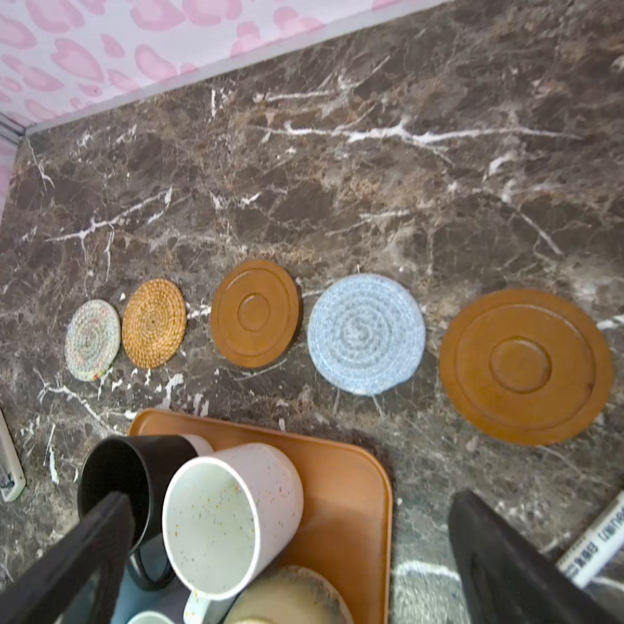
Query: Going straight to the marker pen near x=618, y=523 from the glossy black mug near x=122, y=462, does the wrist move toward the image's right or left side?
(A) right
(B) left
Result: (A) right
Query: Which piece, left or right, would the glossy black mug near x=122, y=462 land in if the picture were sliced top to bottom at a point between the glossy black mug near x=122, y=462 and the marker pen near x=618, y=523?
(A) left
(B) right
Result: (A) left
